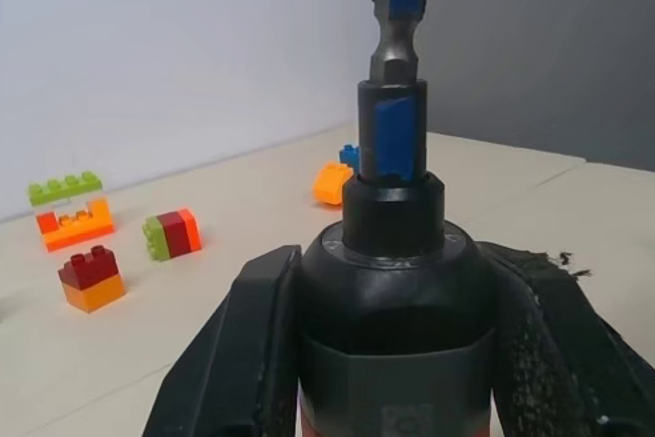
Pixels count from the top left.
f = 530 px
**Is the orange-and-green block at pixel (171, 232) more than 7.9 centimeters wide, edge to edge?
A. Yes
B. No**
B

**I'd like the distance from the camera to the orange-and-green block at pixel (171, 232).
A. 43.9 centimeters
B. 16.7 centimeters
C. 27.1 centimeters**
A

